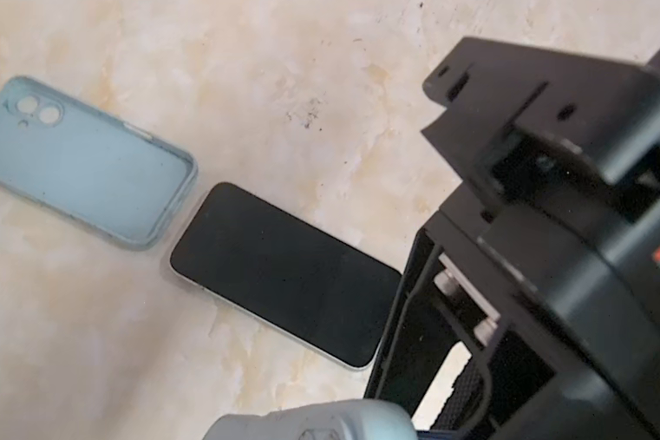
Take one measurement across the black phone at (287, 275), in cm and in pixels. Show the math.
True size: about 6.9 cm
Endpoints: (264, 320), (313, 227)
Size in pixels = sqrt((313 - 264)^2 + (320 - 227)^2) = 105 px
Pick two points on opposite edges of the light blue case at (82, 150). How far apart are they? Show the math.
True size: about 7.5 cm
Endpoints: (53, 209), (101, 112)
Size in pixels = sqrt((101 - 53)^2 + (209 - 112)^2) = 108 px
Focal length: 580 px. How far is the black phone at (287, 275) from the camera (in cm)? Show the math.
Distance from the camera = focal length * true size / size in pixels = 580 * 6.9 / 105 = 38.1 cm
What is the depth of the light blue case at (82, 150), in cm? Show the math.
Distance from the camera = focal length * true size / size in pixels = 580 * 7.5 / 108 = 40.3 cm
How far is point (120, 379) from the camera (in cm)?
35.5
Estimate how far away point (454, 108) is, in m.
0.11
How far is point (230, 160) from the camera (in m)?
0.42
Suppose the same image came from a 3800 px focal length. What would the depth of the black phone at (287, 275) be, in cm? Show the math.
Distance from the camera = focal length * true size / size in pixels = 3800 * 6.9 / 105 = 249.7 cm
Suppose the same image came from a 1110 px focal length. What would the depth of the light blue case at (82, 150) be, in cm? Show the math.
Distance from the camera = focal length * true size / size in pixels = 1110 * 7.5 / 108 = 77.1 cm
